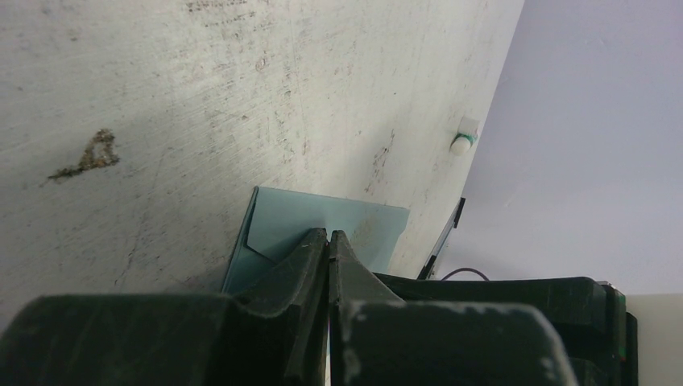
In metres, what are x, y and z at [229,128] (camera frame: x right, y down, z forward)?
(-0.027, -0.017, 0.084)

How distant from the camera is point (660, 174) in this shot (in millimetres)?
618

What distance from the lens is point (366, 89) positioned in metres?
0.14

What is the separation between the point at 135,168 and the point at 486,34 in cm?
37.0

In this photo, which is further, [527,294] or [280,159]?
[527,294]

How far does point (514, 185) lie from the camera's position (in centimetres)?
75.7

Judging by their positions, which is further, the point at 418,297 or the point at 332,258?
the point at 418,297

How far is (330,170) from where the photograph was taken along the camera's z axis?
14.3cm

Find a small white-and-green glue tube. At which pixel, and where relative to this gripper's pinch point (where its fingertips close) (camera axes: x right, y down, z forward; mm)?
(464, 137), offset (149, -85, 251)

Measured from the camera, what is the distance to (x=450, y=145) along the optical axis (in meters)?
0.39

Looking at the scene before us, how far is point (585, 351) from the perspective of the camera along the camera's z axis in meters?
0.14

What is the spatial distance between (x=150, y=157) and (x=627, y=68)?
2.431 ft

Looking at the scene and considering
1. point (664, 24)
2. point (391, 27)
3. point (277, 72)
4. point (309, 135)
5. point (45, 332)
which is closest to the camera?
point (45, 332)

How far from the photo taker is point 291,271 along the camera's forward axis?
95mm

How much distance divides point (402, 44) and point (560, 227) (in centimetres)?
75.6

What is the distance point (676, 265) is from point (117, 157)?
3.113 ft

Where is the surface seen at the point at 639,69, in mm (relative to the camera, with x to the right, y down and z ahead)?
(487, -208, 559)

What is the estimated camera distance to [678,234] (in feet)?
2.14
